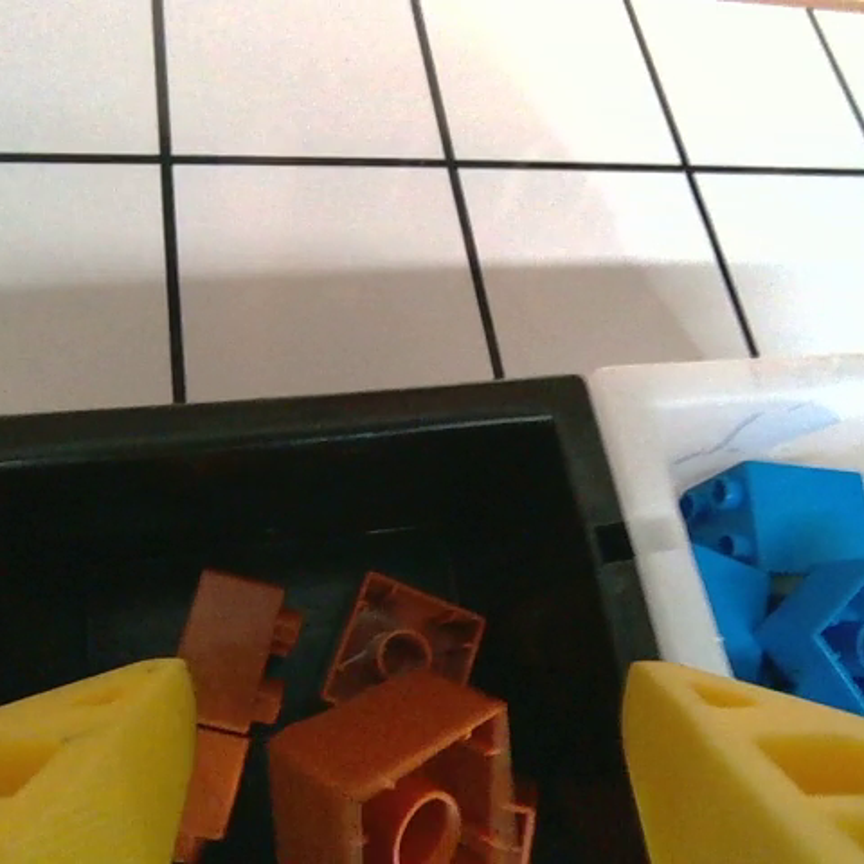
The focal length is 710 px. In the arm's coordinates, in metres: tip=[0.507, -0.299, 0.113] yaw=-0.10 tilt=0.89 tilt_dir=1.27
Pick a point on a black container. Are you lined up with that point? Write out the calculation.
Black container: at (258, 411)
Where the gripper would land if it went straight down: (330, 714)
Error right in the image ≈ -0.022 m
Error up in the image ≈ 0.049 m
Image right, in the arm's axes = (cos(yaw), sin(yaw)) = (cos(-0.10), sin(-0.10)) = (0.995, -0.100)
Image up, in the arm's axes = (-sin(yaw), cos(yaw)) = (0.100, 0.995)
Move = error right × image right + error up × image up = -0.022 × (0.995, -0.100) + 0.049 × (0.100, 0.995) = (-0.017, 0.051) m
New position = tip + move = (0.507, -0.299) + (-0.017, 0.051) = (0.490, -0.248) m
Length of the move = √((-0.017)² + 0.051²) = 0.054 m
Lined up (within 0.02 m)? 0.054 ≥ 0.02, so no
